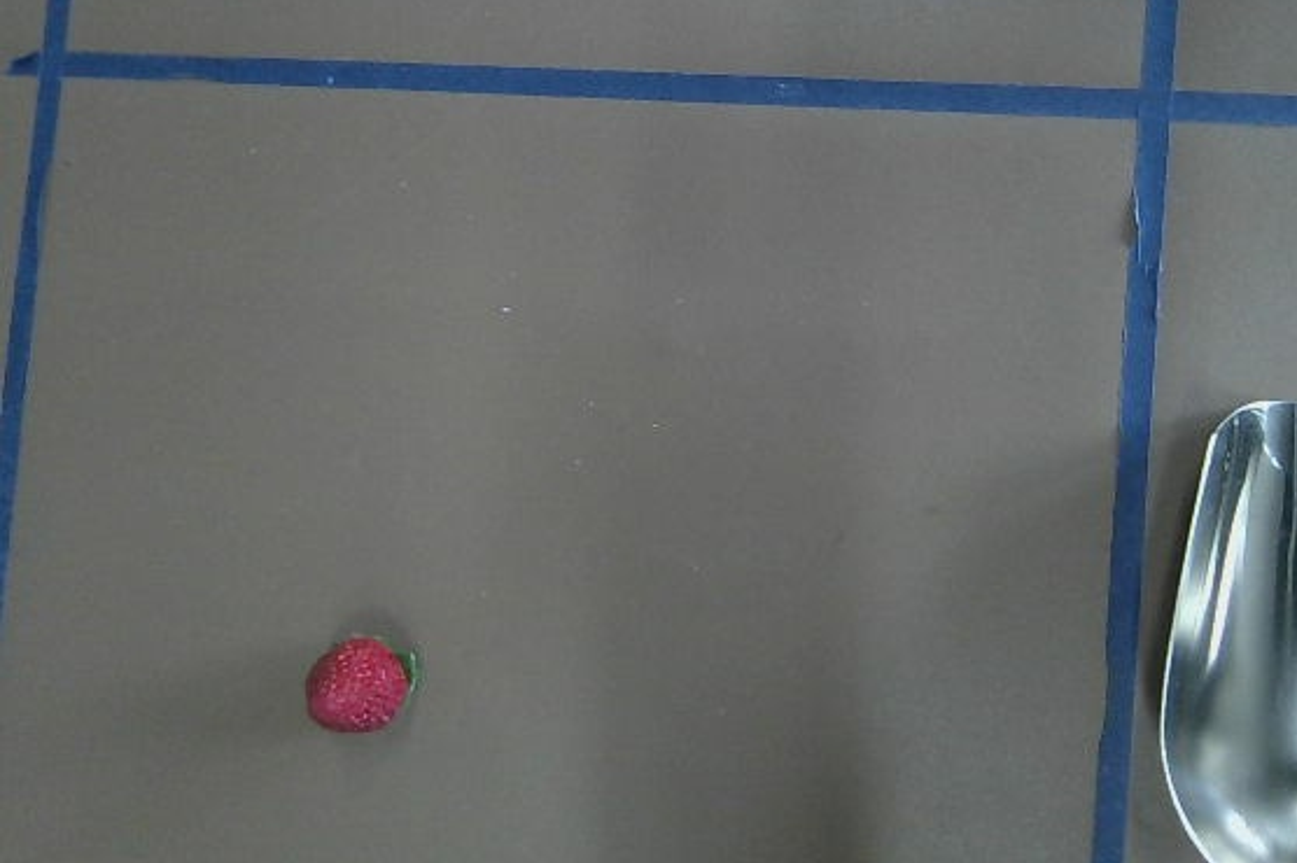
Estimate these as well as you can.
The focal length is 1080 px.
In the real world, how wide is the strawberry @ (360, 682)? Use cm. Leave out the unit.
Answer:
3.5
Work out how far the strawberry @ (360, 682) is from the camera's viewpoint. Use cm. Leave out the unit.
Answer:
35.0
